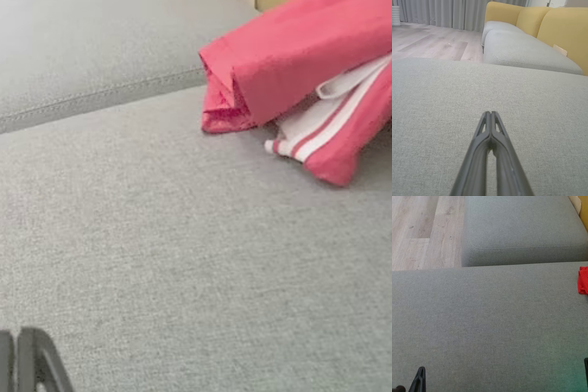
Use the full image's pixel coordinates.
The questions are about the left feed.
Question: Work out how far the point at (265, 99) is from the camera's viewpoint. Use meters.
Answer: Depth: 0.324m.

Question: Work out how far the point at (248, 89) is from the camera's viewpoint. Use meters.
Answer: Depth: 0.321m.

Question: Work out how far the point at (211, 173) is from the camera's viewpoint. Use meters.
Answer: Depth: 0.328m.

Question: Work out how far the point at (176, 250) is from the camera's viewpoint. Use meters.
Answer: Depth: 0.268m.

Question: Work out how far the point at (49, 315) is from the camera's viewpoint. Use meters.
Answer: Depth: 0.234m.

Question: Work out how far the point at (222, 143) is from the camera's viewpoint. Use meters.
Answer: Depth: 0.363m.

